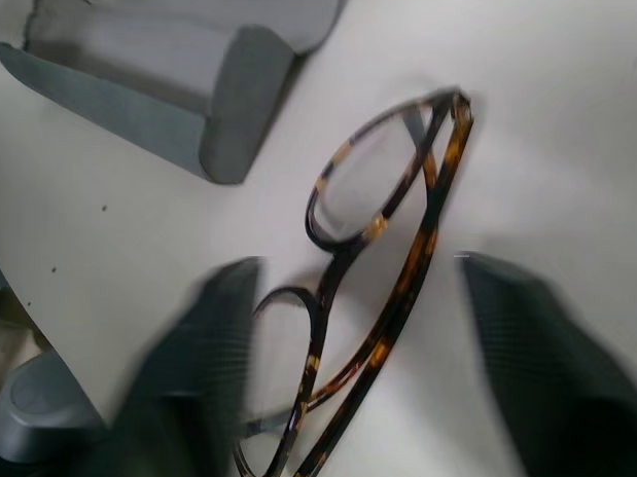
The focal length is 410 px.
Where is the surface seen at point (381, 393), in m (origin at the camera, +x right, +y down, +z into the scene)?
(0.018, 0.045, 0.117)

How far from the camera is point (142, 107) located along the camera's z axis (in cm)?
15.3

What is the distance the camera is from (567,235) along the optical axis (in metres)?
0.108

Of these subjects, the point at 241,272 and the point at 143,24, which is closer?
the point at 241,272

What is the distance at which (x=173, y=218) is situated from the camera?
0.168m

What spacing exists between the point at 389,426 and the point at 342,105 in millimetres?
107

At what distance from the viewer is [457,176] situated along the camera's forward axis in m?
0.123

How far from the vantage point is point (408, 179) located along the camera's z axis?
0.129 metres

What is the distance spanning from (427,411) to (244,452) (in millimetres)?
60

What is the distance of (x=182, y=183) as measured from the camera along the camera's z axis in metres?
0.171

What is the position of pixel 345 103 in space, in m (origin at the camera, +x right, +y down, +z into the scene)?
(0.010, -0.049, 0.147)

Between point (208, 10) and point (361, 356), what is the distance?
17.4 cm

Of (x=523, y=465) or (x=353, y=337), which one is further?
(x=353, y=337)

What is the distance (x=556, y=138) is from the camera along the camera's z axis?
11.6 centimetres

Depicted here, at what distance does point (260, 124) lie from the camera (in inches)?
6.15

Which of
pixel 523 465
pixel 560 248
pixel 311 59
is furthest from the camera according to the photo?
pixel 311 59

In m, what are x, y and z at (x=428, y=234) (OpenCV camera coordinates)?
(0.033, -0.001, 0.122)

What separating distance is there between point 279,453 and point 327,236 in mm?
68

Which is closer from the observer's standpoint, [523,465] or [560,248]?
[523,465]

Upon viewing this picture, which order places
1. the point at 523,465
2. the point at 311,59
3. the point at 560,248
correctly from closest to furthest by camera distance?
the point at 523,465 → the point at 560,248 → the point at 311,59

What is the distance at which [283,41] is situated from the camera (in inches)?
6.03

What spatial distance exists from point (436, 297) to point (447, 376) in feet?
0.071
